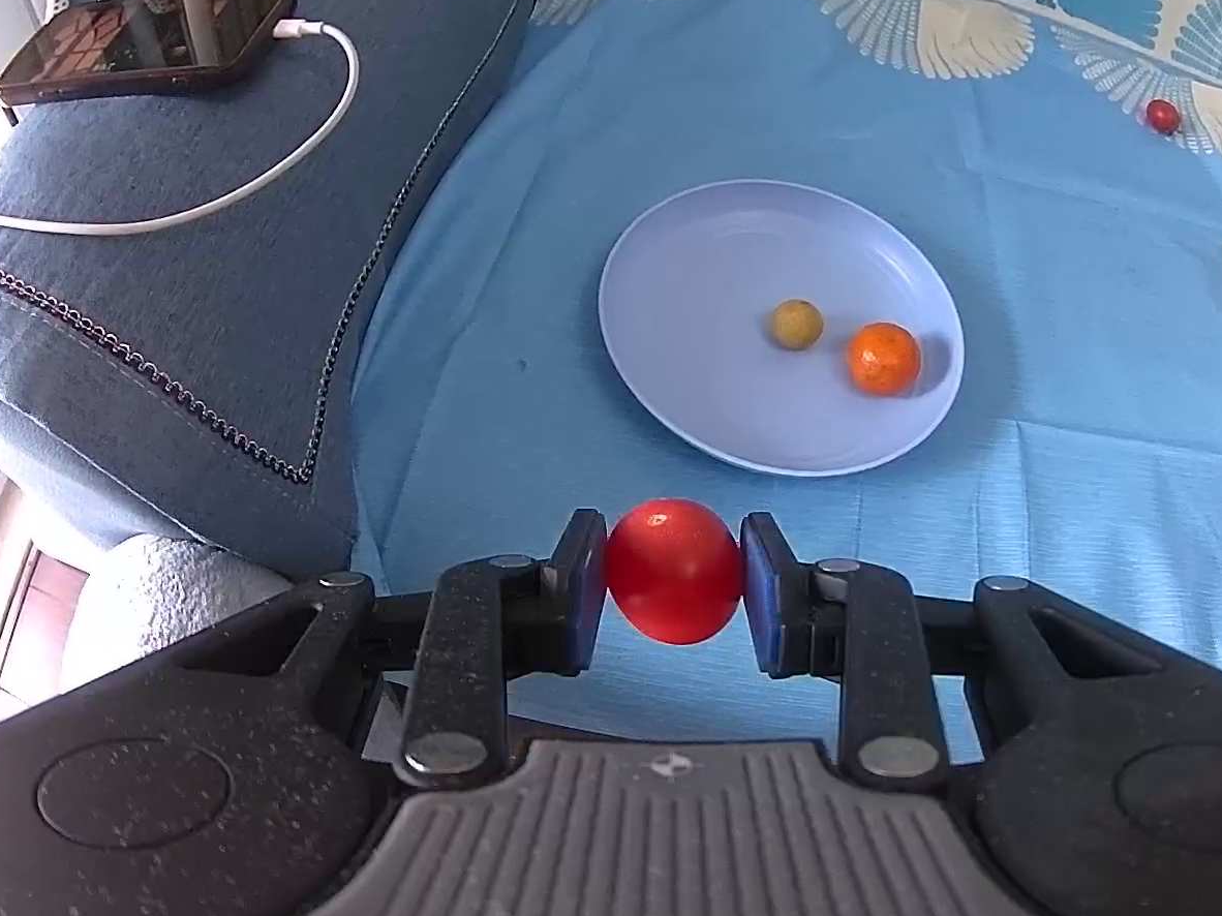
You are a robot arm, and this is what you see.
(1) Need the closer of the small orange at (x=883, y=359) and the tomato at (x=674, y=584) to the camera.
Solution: The tomato.
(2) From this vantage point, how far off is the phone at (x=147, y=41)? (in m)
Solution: 0.277 m.
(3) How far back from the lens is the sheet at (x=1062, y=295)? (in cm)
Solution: 46.8 cm.
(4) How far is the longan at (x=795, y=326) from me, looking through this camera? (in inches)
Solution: 16.0 in.
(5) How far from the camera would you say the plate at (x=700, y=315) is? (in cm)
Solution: 42.0 cm.
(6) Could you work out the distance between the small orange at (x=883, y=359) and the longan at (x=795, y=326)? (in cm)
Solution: 5.1 cm.
